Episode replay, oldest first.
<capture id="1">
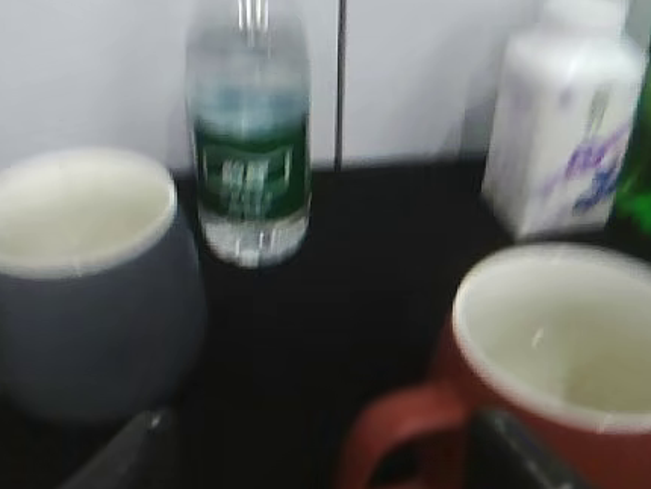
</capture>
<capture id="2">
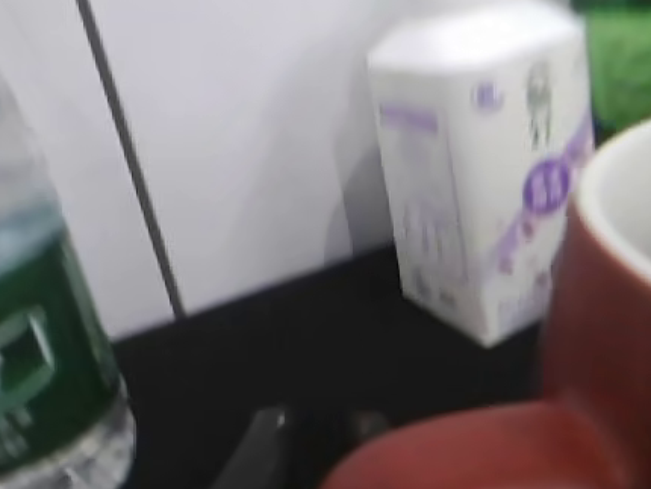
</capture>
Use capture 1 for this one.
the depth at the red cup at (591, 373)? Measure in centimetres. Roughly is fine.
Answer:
26 centimetres
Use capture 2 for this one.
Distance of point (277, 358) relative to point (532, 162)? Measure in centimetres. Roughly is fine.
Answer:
10 centimetres
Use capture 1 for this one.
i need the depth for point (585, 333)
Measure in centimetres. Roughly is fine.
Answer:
26 centimetres
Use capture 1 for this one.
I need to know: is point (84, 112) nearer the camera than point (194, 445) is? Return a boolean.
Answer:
false
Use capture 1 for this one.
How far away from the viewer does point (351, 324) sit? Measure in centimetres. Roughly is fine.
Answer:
35 centimetres
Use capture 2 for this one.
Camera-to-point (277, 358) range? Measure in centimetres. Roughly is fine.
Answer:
25 centimetres
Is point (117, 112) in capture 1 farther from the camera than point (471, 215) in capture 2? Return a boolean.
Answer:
true
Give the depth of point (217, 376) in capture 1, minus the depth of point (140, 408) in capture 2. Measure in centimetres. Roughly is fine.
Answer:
7 centimetres
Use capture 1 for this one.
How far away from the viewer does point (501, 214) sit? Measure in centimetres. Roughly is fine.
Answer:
42 centimetres
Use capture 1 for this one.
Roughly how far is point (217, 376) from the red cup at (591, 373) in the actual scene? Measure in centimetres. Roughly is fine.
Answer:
15 centimetres
